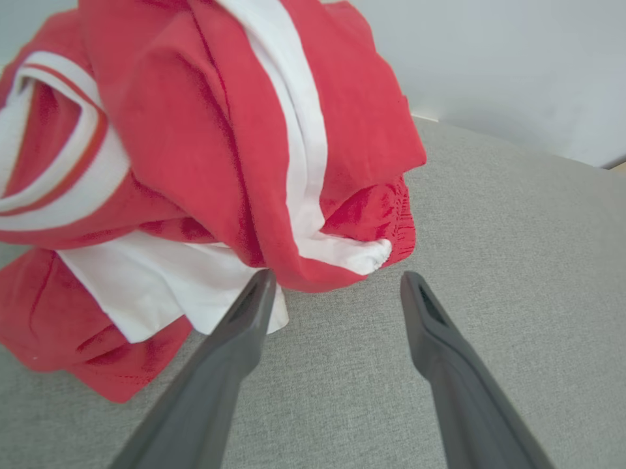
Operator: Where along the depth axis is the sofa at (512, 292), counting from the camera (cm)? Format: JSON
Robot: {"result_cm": 24.6}
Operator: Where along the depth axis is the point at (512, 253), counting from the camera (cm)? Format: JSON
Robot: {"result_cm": 26.6}
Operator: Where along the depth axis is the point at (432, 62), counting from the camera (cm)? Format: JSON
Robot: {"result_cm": 48.6}
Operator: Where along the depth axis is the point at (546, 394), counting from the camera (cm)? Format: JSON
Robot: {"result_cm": 21.2}
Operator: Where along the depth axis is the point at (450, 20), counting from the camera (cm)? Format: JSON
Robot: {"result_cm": 42.5}
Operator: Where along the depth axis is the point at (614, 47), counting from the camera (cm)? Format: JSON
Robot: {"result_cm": 44.6}
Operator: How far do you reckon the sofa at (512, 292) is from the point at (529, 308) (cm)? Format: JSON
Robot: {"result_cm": 1.9}
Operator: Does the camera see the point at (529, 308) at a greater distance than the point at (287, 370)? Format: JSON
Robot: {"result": true}
